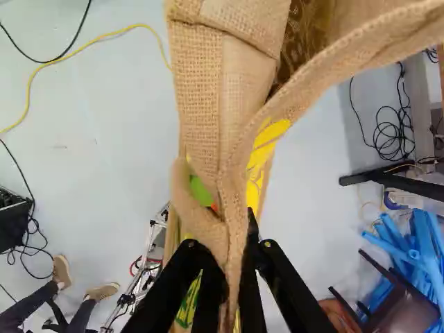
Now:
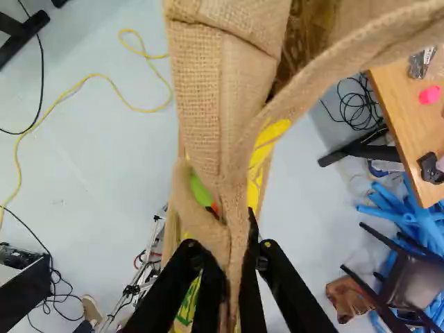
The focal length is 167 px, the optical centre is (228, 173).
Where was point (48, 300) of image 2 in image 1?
[16, 250]
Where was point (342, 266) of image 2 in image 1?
[330, 288]
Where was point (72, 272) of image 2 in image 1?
[52, 227]
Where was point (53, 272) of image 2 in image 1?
[31, 221]
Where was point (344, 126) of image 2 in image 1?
[373, 152]
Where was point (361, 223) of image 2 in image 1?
[360, 250]
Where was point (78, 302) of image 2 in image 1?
[49, 260]
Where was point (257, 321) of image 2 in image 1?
on the gripper
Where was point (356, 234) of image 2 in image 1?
[353, 259]
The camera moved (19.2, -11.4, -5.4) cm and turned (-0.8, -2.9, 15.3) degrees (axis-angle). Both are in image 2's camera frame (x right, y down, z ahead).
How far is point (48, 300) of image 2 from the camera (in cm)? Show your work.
Match in image 1: (16, 250)
Lens distortion: too large to triangulate
Depth ~ 145.9 cm
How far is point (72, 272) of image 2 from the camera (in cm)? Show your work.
Match in image 1: (52, 227)
Lens distortion: too large to triangulate
Depth ~ 140.3 cm
